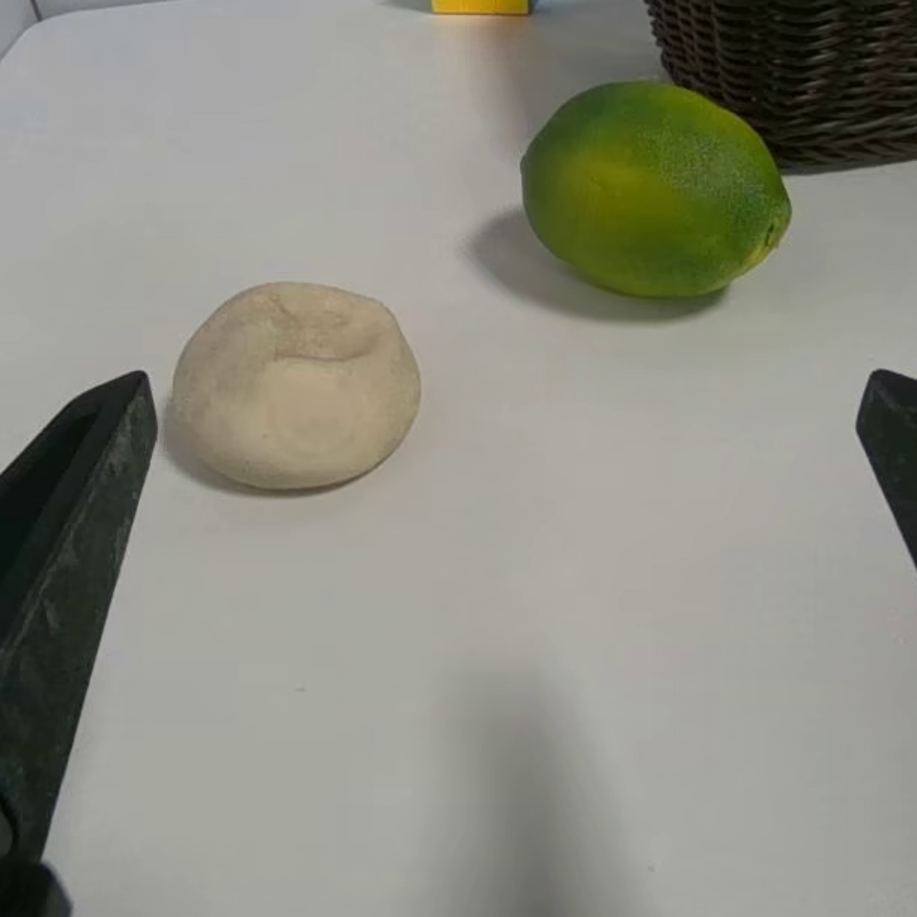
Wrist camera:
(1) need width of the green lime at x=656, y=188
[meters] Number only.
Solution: 0.073
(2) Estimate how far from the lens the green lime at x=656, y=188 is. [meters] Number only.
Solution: 0.274
